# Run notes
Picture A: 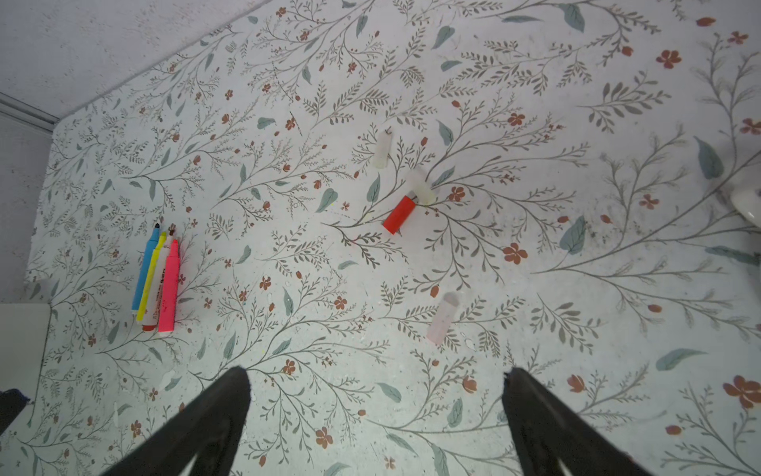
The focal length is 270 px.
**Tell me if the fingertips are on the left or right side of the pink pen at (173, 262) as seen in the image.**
right

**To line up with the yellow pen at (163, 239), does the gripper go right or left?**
left

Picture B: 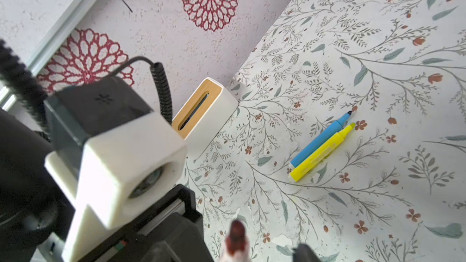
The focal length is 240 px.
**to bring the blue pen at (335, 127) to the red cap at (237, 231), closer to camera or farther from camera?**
closer

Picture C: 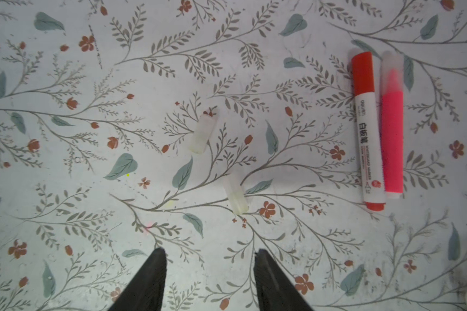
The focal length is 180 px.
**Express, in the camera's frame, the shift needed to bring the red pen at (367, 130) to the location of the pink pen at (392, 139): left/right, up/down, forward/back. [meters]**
0.021 m right, then 0.008 m down, then 0.002 m back

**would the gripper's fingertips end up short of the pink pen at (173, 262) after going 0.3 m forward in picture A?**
no

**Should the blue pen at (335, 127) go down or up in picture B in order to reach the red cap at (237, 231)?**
down

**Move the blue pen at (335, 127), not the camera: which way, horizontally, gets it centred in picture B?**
left

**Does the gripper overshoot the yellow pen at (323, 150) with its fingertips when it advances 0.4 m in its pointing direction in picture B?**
yes

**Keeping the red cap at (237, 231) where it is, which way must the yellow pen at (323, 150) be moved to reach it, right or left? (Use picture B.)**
left

